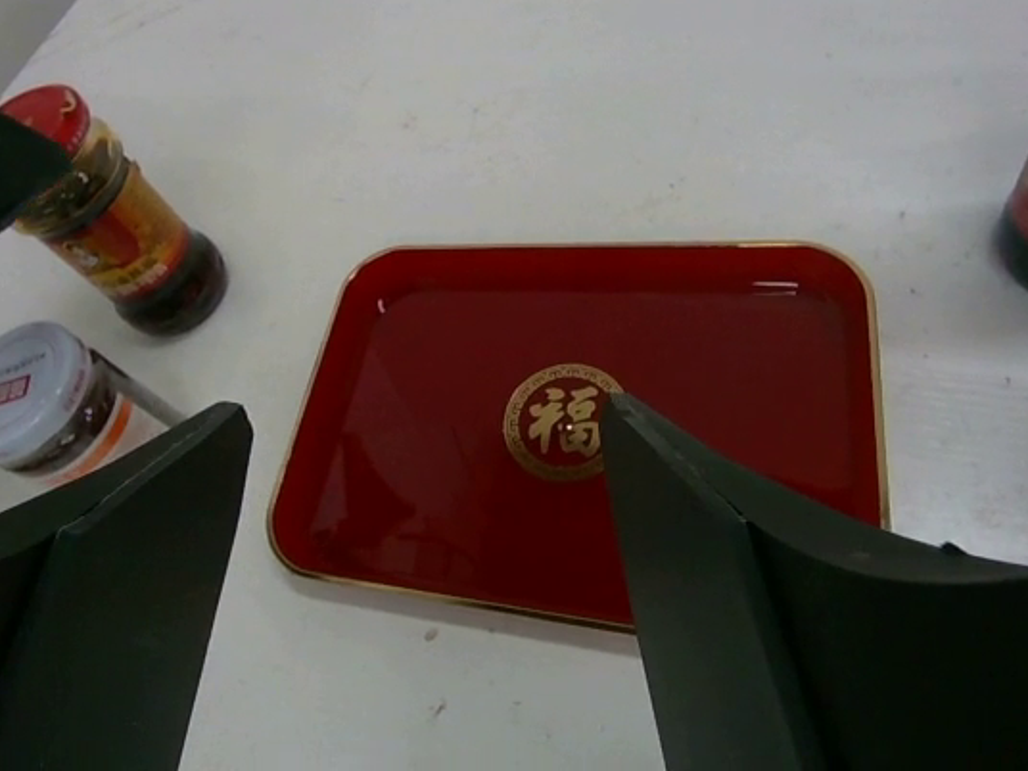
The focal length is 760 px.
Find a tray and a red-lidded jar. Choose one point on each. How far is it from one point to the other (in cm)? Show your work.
Tray: at (442, 472), depth ≈ 33.2 cm
Red-lidded jar: at (102, 219), depth ≈ 35.5 cm
Gap in the image plane ≈ 19.7 cm
Depth gap = 35.5 - 33.2 = 2.3 cm
Distance = √(gap in the image plane² + depth gap²) = √(19.7² + 2.3²) = 19.8 cm
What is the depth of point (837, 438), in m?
0.29
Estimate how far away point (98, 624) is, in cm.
8.7
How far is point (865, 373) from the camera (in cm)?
28.6
